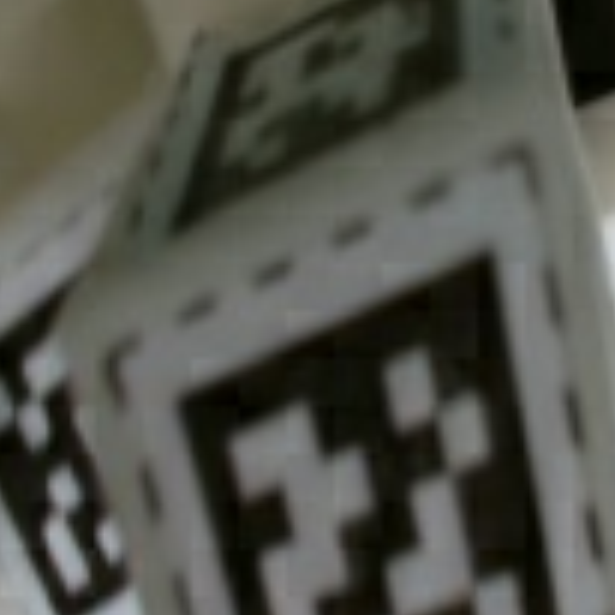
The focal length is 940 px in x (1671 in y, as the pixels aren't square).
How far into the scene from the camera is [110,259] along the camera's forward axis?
0.205 feet

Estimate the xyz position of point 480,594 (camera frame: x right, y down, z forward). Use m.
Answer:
(0.011, 0.011, 0.061)

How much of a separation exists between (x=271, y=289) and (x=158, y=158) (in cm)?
1.7

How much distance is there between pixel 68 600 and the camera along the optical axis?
107mm

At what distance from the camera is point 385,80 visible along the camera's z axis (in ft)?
0.203

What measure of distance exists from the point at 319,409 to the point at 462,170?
0.041 ft

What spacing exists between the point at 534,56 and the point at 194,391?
0.93 inches

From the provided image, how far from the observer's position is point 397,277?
0.055m

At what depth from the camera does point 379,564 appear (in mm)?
61

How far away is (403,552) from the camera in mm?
61

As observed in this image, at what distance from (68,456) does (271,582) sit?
44mm

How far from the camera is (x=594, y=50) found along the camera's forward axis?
0.596 feet

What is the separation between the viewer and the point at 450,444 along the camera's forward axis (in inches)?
2.29

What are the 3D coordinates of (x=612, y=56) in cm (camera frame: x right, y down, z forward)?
(6.0, -2.8, 18.1)

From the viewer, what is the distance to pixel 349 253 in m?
0.055

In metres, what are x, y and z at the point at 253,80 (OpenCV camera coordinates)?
(-0.004, -0.010, 0.073)

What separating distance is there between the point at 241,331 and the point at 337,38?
0.019m
